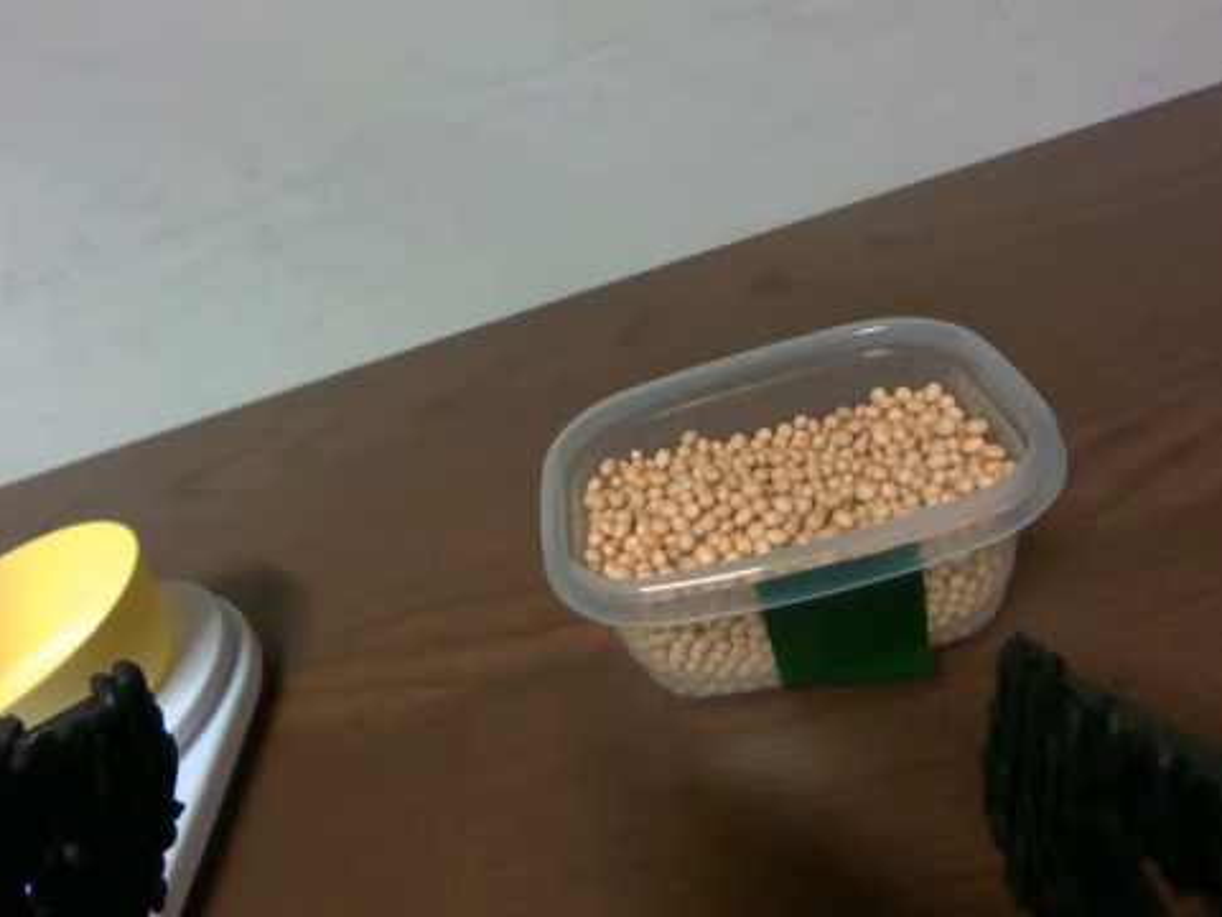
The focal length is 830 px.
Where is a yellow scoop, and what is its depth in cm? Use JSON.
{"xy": [54, 612], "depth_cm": 36.7}
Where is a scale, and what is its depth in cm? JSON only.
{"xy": [207, 691], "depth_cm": 33.2}
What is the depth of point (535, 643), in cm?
33.9
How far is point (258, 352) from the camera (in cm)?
62.8
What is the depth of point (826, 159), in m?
0.566
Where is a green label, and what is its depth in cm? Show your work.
Location: (849, 635)
Opposite edges: (771, 648), (924, 609)
Size in the image = √((924 − 771)² + (648 − 609)²) = 158 px
True size ≈ 4.6 cm
Distance = focal length × true size / size in the image = 830 × 4.6 / 158 = 24.2 cm
